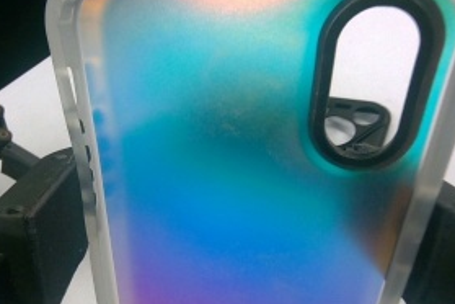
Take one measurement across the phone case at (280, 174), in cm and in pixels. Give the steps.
Physical size ≈ 8.1 cm
Edges: (80, 174), (442, 174)
Size in pixels = 442 − 80 = 362 px
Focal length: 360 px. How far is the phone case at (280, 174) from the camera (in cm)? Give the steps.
Depth = focal length × physical size / size in pixels = 360 × 8.1 / 362 = 8.1 cm
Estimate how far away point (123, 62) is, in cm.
7.3
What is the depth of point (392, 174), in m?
0.074
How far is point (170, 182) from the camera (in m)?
0.082
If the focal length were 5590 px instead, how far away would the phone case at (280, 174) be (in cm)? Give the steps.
Depth = focal length × physical size / size in pixels = 5590 × 8.1 / 362 = 125.1 cm
